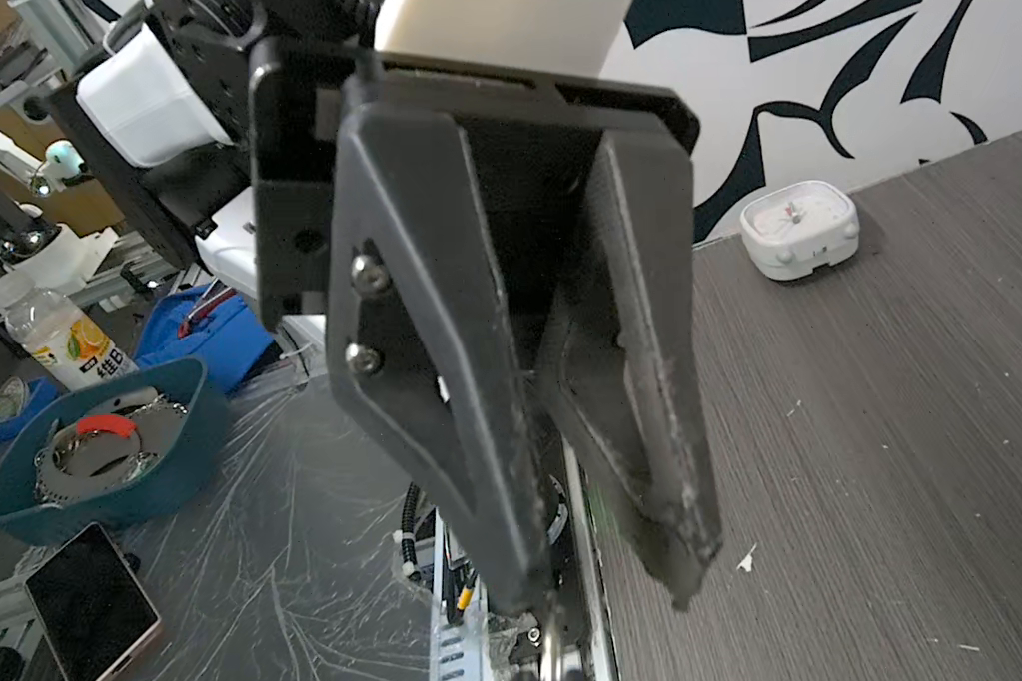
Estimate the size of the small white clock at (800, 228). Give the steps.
Real size ≈ 9.7 cm
Edge pixels: (747, 250), (854, 207)
Size in pixels = √((854 - 747)² + (250 - 207)²) = 115 px
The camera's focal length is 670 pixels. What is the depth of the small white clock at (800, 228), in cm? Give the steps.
Distance = focal length × real size / size in pixels = 670 × 9.7 / 115 = 56.5 cm
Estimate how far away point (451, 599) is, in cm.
48.8
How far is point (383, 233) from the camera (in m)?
0.12
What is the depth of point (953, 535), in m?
0.42
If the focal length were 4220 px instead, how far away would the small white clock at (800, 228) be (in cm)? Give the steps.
Distance = focal length × real size / size in pixels = 4220 × 9.7 / 115 = 355.9 cm
